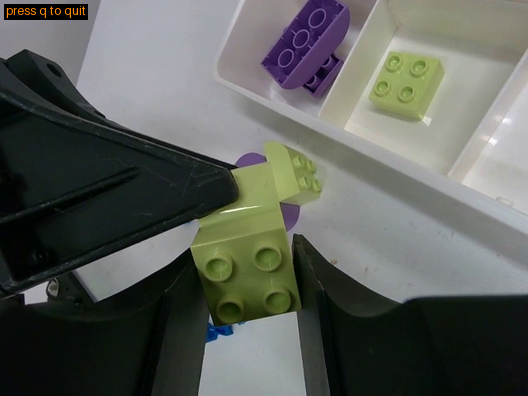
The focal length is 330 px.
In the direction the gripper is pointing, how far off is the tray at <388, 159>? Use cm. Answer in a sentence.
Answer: The axial distance from the jaws to the tray at <388, 159> is 3.6 cm.
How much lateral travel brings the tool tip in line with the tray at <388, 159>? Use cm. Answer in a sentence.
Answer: The sideways correction needed to align the end effector with the tray at <388, 159> is 6.5 cm right.
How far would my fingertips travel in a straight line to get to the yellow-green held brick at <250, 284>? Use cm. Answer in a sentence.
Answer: The distance separating the yellow-green held brick at <250, 284> from the fingertips is 4.2 cm.
